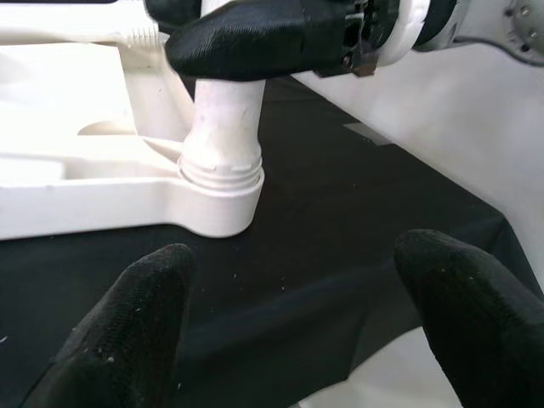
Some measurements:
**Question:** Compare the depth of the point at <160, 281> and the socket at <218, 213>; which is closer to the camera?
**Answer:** point at <160, 281>

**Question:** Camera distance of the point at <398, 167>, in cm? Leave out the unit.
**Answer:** 40.6

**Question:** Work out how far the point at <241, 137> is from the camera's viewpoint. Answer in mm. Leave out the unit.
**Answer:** 202

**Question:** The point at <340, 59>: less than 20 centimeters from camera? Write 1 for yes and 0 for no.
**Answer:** 1

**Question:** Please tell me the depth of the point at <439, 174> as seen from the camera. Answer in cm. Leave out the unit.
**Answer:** 40.5

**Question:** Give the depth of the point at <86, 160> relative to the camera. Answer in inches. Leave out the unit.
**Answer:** 7.8

